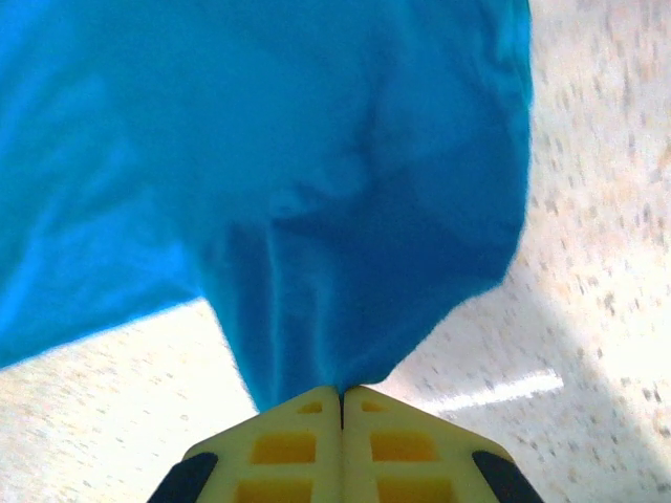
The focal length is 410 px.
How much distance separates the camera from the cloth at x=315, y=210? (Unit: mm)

About 210 mm

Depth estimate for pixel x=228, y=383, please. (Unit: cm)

About 24.5 cm

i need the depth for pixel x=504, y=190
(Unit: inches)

About 6.9 in

